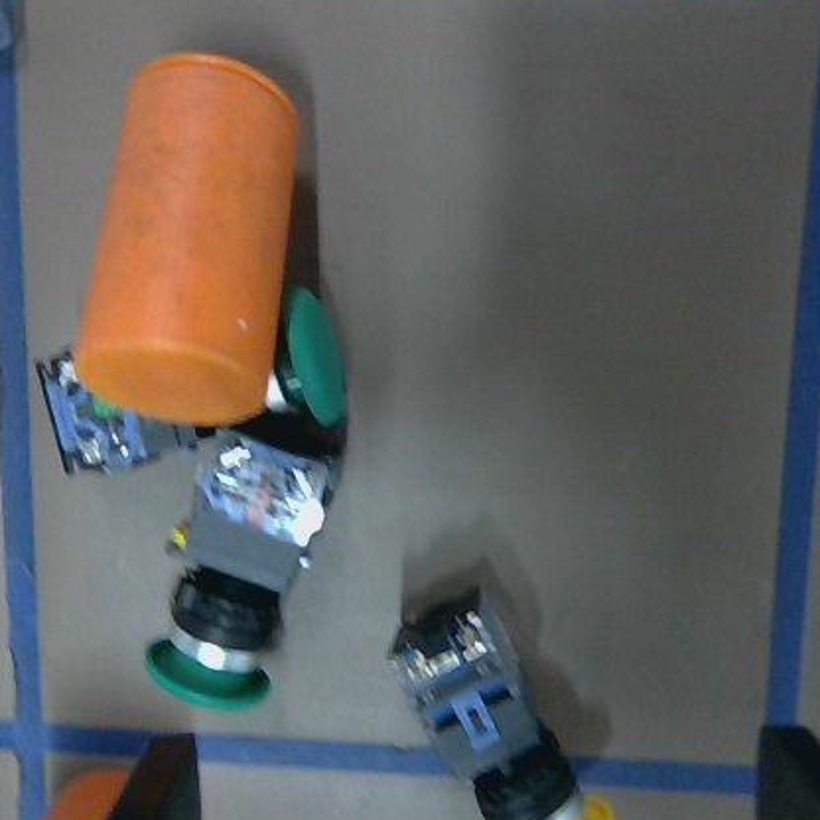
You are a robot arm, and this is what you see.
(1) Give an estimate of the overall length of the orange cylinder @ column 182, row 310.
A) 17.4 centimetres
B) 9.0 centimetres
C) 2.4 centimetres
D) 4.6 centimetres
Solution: B) 9.0 centimetres
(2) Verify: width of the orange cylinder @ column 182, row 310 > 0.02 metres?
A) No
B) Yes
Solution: B) Yes
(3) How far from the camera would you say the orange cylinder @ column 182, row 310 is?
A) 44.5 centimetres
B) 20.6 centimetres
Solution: B) 20.6 centimetres
